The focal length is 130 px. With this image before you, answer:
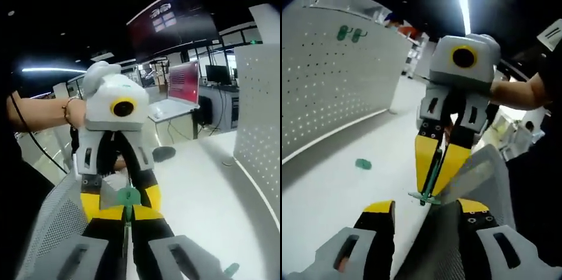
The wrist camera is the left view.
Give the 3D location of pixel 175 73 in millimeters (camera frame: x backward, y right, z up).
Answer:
(-743, 241, 435)

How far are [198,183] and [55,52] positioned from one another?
439.7cm

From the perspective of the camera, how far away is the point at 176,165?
43.6cm

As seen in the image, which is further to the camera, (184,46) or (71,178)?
(184,46)

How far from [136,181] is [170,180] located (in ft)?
0.847

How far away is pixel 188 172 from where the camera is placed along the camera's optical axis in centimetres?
38.7

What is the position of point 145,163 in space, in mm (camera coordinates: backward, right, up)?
(-163, 8, -30)

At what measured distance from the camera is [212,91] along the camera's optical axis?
2155mm

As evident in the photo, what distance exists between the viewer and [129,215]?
0.110 meters

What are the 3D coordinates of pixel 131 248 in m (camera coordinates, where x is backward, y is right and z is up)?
(-0.204, -0.012, -0.235)

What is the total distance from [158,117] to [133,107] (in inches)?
19.62

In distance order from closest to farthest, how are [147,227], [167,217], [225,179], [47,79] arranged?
[147,227] → [167,217] → [225,179] → [47,79]

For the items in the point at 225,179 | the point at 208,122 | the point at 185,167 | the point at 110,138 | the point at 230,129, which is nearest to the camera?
the point at 110,138

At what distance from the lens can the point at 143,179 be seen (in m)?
0.151

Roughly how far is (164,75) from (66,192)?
185.39 inches

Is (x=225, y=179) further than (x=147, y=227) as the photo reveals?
Yes

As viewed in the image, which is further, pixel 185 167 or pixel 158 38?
pixel 158 38

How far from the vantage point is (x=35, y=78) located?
3.128 m

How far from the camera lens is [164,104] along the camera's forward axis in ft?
2.656

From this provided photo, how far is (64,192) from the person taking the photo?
20.3 cm

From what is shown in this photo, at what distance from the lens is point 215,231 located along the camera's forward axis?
19.4 centimetres

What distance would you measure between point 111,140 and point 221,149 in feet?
1.527

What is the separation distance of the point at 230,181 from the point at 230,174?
2.9 centimetres
